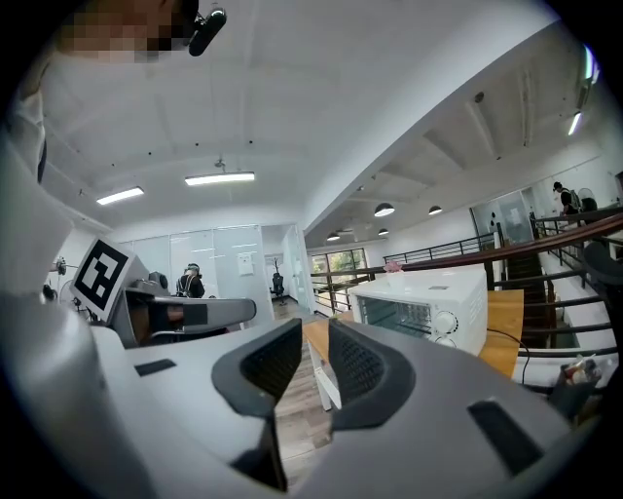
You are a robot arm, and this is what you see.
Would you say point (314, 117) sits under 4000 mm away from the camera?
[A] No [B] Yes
B
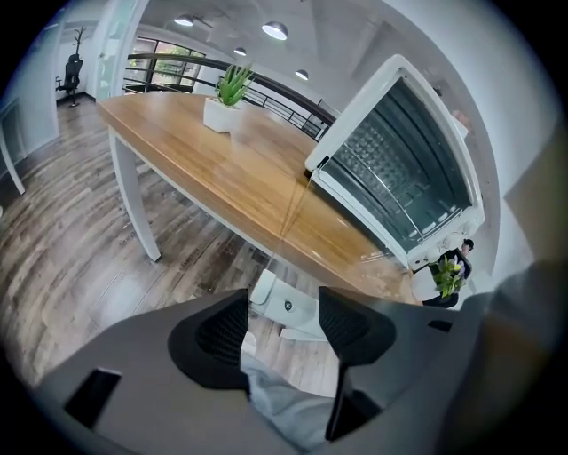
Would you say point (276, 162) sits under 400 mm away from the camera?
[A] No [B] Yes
B
